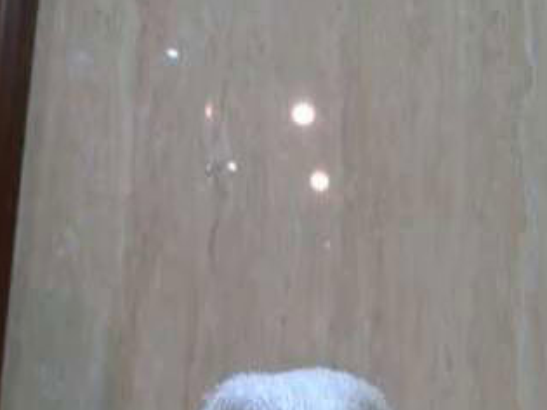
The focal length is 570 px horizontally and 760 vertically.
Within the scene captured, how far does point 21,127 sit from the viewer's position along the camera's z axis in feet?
1.412

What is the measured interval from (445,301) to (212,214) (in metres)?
0.169

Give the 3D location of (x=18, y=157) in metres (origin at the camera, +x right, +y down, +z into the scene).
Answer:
(-0.187, -0.026, 0.425)

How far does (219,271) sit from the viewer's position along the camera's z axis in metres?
0.398

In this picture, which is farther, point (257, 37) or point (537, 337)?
point (257, 37)

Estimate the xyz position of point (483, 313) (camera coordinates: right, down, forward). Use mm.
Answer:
(141, 54, 368)

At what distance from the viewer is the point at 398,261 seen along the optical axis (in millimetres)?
383

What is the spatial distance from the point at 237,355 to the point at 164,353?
52 mm

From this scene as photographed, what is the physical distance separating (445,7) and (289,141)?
13.5 centimetres

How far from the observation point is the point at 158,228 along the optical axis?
41.1 centimetres

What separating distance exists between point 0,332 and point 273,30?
257 millimetres

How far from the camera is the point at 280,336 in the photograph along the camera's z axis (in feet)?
1.257

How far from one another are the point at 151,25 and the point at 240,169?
113 mm

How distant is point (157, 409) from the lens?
38.5cm

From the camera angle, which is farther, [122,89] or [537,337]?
[122,89]

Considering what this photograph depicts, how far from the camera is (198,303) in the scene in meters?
0.396

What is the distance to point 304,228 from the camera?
0.396m

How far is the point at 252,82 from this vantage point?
0.423m

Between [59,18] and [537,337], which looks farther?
[59,18]

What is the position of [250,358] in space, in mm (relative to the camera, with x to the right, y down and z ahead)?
(-15, 79, 383)

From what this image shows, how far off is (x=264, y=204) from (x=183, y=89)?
0.302ft
